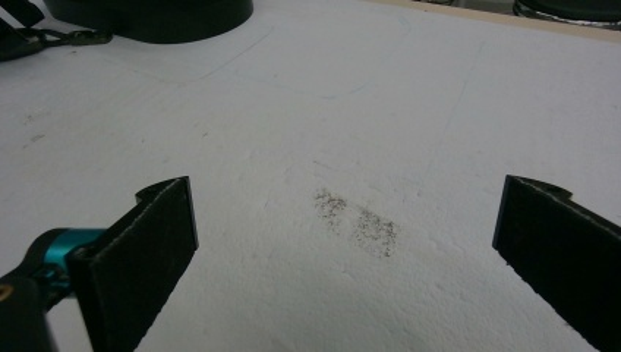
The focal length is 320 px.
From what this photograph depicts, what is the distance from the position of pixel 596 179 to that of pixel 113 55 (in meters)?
0.407

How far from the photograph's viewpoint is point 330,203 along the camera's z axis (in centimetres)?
18.0

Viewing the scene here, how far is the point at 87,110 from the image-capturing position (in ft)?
0.833

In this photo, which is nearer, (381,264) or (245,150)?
(381,264)

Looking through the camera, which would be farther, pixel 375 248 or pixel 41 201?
pixel 41 201

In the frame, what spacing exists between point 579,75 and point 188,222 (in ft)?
1.026

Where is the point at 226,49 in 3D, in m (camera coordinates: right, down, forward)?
(-0.083, -0.125, 0.315)

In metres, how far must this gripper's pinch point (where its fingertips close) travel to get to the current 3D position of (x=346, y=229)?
0.060

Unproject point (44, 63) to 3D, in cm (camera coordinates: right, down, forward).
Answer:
(-26.3, -11.1, 31.3)

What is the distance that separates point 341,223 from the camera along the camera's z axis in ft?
0.557

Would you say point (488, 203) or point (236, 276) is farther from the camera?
point (488, 203)

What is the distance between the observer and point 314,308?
0.141 m

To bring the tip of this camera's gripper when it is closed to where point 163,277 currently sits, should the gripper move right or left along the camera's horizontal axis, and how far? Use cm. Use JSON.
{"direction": "left", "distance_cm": 4.3}

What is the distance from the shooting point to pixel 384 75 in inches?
10.50

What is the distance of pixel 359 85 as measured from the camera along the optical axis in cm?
25.8

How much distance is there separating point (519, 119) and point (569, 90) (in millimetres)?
61

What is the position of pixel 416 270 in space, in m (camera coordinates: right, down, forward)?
(0.050, 0.045, 0.150)

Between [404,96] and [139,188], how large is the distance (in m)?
0.197

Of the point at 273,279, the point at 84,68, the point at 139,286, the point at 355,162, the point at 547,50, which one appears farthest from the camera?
the point at 84,68

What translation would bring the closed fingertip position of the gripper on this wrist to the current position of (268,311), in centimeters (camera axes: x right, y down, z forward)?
(-2.7, 5.4, 2.8)

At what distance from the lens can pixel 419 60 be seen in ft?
0.923

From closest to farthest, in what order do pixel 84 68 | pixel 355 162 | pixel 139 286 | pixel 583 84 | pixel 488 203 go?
1. pixel 139 286
2. pixel 488 203
3. pixel 355 162
4. pixel 583 84
5. pixel 84 68

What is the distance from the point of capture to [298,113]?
23.7 cm

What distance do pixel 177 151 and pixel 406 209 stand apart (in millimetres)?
152

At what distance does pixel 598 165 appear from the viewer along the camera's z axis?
0.188m

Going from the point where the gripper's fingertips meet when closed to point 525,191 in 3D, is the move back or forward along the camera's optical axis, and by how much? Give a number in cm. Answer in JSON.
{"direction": "back", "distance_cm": 3.2}

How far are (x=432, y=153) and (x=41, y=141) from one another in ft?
0.902
